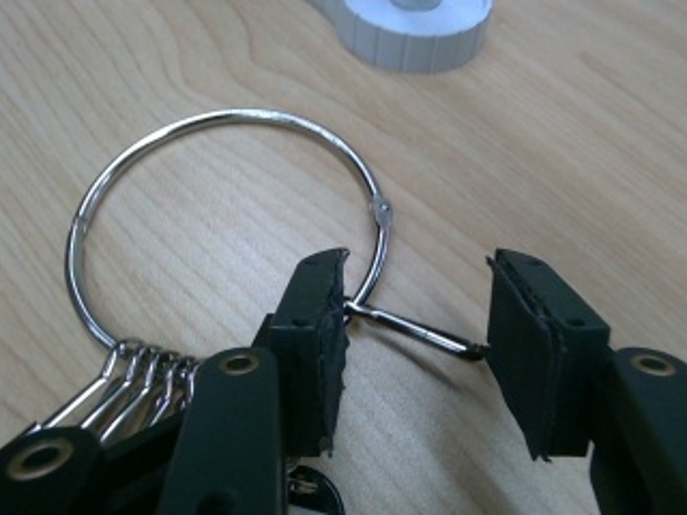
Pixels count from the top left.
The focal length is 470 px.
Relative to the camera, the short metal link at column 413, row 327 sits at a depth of 0.116 meters.
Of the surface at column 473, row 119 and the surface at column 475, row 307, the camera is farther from the surface at column 473, row 119.
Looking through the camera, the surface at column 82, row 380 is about 0.111 meters away.
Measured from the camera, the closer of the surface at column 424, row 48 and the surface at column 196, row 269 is the surface at column 196, row 269.
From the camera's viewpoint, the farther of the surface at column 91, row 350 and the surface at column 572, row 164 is the surface at column 572, row 164.
